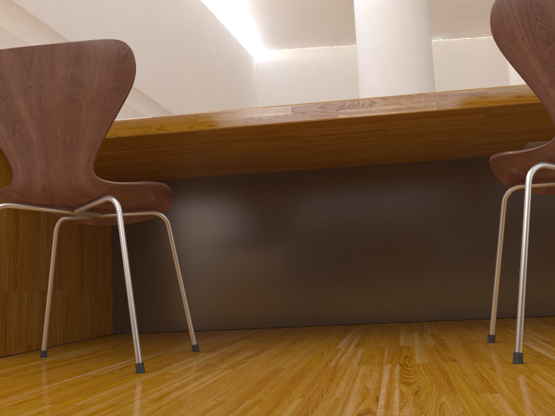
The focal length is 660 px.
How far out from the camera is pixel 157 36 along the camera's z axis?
190 inches

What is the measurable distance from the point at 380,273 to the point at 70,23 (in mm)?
2241

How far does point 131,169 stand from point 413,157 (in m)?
0.95

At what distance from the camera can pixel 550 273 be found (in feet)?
7.21

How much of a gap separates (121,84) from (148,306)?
1224 mm

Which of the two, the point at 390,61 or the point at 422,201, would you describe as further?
the point at 390,61

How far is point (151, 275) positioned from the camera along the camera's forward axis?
2455mm

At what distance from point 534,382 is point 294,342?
88cm

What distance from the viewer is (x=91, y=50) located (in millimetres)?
1400

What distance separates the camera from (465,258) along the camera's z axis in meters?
2.25

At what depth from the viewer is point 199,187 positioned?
2.45m

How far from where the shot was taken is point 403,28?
3532mm

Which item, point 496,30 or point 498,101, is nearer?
point 496,30

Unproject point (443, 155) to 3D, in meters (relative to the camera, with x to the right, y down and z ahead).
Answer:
(0.56, -0.18, 2.22)

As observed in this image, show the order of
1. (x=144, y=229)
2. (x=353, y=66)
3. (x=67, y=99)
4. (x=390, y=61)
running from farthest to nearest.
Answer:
1. (x=353, y=66)
2. (x=390, y=61)
3. (x=144, y=229)
4. (x=67, y=99)

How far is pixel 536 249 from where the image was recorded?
2.21 meters

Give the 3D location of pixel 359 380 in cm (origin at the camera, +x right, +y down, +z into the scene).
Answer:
(13, 28, 106)

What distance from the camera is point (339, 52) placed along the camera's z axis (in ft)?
26.7

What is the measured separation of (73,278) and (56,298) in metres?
0.12

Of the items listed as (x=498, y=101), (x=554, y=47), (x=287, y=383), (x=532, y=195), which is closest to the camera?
(x=287, y=383)

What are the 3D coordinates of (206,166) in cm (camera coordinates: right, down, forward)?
(-24, -14, 222)

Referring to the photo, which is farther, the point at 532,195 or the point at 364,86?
the point at 364,86

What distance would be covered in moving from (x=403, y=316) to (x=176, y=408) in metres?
1.48
